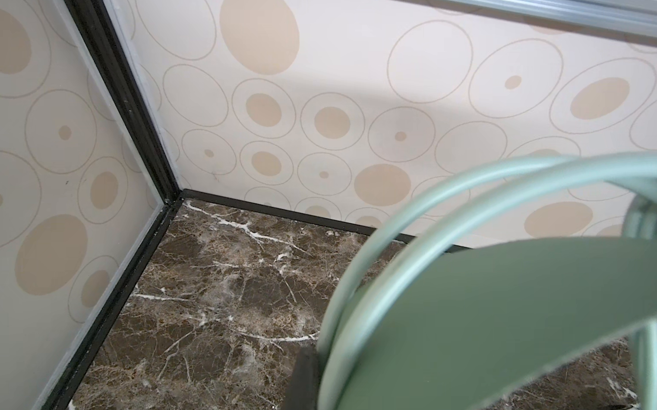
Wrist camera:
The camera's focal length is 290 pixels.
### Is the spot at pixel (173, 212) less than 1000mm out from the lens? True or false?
True.

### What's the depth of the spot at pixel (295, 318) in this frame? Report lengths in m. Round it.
0.48

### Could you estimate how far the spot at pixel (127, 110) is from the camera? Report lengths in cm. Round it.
45

